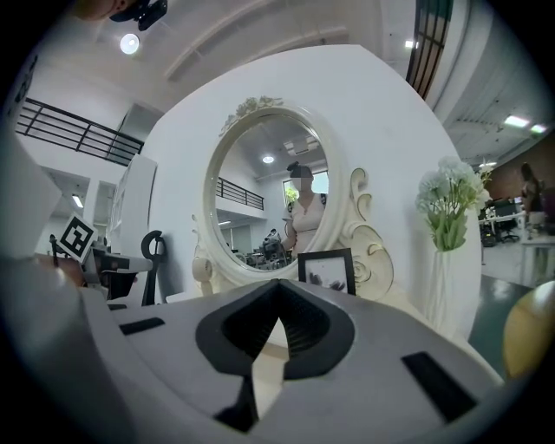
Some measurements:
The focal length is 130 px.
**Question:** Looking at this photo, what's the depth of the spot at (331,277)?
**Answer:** 244 mm

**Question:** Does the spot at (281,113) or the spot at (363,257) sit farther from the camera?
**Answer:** The spot at (281,113)

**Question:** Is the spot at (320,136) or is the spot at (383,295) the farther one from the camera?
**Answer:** The spot at (320,136)

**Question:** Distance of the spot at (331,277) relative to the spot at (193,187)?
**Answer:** 706 mm

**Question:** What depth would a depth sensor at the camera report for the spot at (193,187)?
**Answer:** 596 mm

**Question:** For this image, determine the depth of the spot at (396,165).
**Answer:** 259 mm

